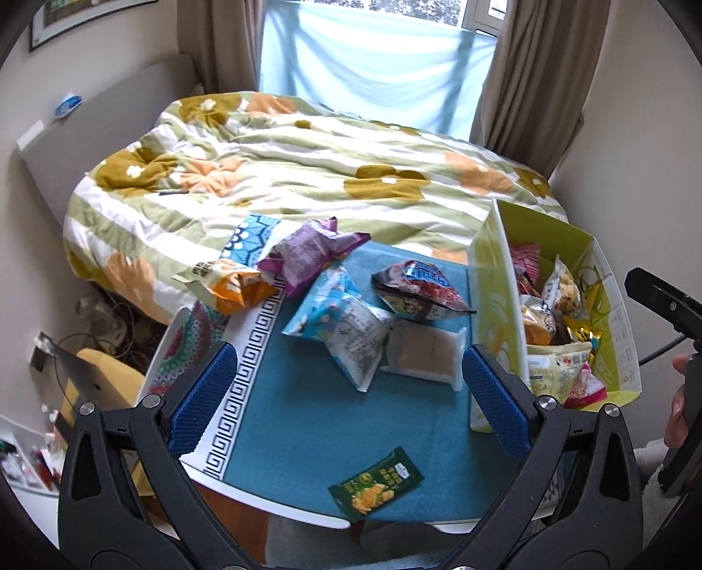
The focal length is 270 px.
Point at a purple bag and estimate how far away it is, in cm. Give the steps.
Pixel: (307, 254)
Edge pixels: (296, 230), (325, 267)
Size in pixels = sqrt((325 - 296)^2 + (267 - 230)^2) = 47 px
Real size ≈ 6.2 cm
Depth = focal length * real size / size in pixels = 270 * 6.2 / 47 = 35.6 cm
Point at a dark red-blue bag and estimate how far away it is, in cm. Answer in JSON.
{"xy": [421, 292], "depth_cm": 30.8}
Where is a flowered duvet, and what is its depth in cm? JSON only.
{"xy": [307, 167], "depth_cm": 89.9}
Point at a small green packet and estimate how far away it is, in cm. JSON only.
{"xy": [376, 482], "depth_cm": 23.6}
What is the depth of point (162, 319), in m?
0.65
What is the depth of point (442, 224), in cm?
75.1
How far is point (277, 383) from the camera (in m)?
0.30
